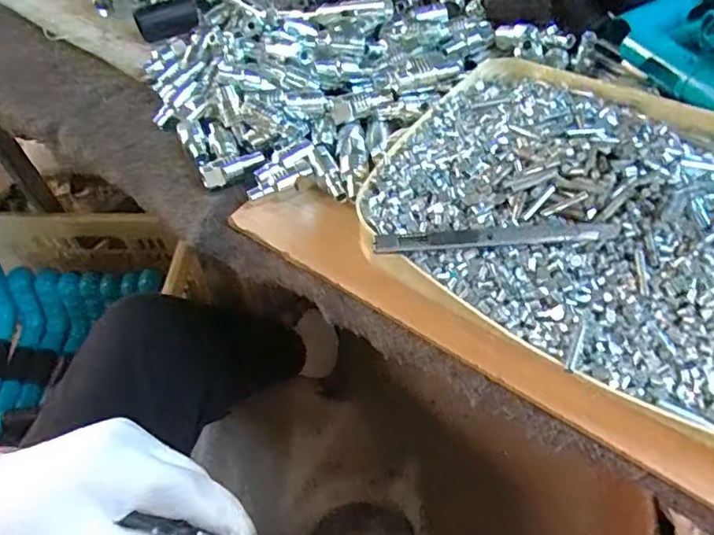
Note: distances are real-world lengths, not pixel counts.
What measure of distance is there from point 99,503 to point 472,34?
471 millimetres

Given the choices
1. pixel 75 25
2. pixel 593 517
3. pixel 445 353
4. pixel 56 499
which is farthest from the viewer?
pixel 593 517

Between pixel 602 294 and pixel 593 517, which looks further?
pixel 593 517

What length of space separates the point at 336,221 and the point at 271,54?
190mm

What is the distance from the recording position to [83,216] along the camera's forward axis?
846 mm

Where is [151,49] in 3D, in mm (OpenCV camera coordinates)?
(-208, -221, 570)

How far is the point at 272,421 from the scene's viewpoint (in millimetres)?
921

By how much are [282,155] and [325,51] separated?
0.11 meters

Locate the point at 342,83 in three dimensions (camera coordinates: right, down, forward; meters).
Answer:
(-0.013, -0.162, 0.495)

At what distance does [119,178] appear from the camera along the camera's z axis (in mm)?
487

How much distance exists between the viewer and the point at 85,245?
919mm

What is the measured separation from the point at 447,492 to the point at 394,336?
22.45 inches

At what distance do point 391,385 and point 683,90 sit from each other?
0.64 m

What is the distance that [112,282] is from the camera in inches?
33.73

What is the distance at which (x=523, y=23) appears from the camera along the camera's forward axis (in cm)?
49.2

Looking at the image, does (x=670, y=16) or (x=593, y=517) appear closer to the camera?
(x=670, y=16)

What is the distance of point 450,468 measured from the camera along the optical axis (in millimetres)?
861

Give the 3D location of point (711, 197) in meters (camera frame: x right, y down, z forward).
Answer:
(0.223, -0.044, 0.354)

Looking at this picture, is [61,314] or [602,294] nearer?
[602,294]

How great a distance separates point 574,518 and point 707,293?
605 millimetres

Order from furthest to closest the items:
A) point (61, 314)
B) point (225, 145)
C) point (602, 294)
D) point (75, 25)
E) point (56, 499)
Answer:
point (61, 314)
point (75, 25)
point (225, 145)
point (602, 294)
point (56, 499)

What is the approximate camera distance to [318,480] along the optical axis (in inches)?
34.39

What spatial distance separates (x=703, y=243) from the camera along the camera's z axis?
0.32 m
